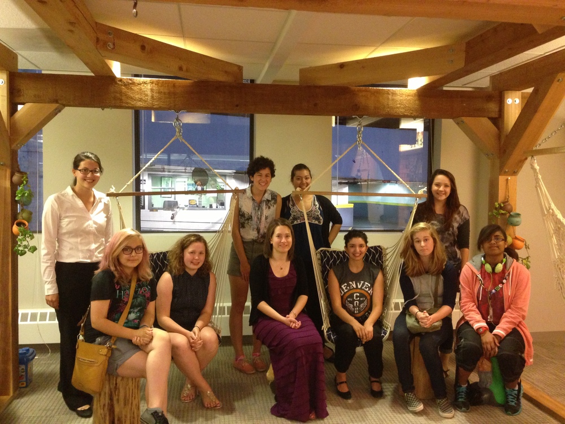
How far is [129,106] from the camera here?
8.50 ft

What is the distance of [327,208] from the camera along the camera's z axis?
9.86 ft

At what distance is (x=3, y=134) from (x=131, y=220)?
1183mm

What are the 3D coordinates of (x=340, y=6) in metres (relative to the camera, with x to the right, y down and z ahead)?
(0.19, -0.66, 1.48)

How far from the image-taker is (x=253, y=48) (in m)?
2.78

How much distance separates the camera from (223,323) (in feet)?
11.2

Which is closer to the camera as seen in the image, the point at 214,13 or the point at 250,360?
the point at 214,13

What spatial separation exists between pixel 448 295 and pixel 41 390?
7.82ft

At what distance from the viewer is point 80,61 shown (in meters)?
2.96

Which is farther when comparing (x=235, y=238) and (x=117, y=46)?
(x=235, y=238)

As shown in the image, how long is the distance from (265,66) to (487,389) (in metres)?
2.35

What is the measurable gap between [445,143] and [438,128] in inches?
5.6

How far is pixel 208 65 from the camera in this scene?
8.61 feet

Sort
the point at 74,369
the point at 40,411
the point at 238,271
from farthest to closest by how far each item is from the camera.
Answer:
the point at 238,271
the point at 40,411
the point at 74,369

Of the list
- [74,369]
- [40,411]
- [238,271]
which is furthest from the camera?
[238,271]

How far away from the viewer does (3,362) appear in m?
2.50

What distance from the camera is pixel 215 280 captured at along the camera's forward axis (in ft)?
8.48

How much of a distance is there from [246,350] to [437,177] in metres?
1.82

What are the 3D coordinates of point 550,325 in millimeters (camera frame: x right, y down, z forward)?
(2138, 908, 3666)

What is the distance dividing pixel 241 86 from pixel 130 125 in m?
1.13

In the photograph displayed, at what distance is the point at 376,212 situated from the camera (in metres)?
3.86

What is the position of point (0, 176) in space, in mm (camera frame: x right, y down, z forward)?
(-1524, -191, 2486)
